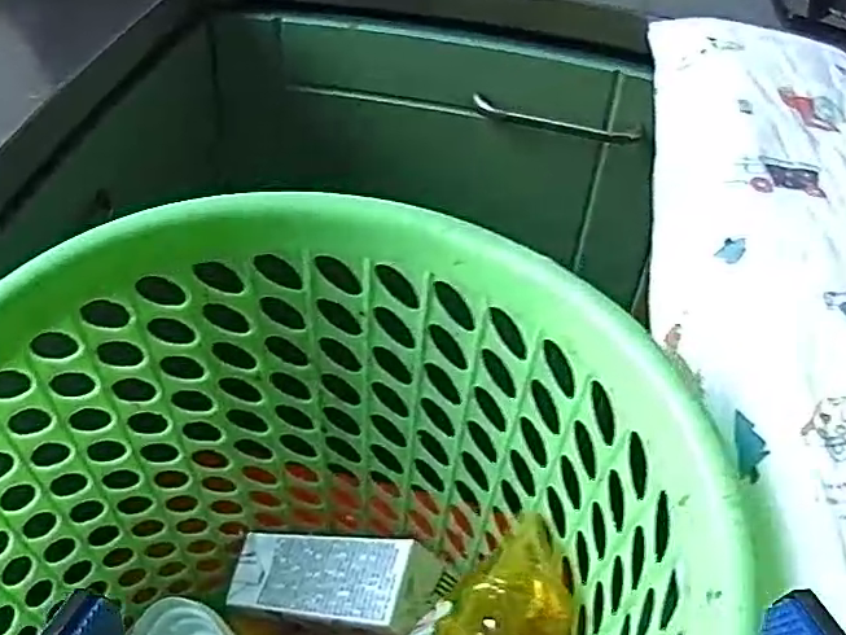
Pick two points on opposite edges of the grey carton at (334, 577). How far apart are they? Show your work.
Actual span ≈ 4.6 cm
Edges: (328, 634), (340, 535)
Apparent span = √((340 − 328)² + (634 − 535)²) = 100 px
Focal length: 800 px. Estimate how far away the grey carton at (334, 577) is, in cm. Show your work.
Depth = focal length × actual span / apparent span = 800 × 4.6 / 100 = 36.8 cm
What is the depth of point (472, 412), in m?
0.32
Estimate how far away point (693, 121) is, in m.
0.39
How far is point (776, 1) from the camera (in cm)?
55.6
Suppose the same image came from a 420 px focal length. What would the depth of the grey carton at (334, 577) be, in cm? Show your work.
Depth = focal length × actual span / apparent span = 420 × 4.6 / 100 = 19.3 cm
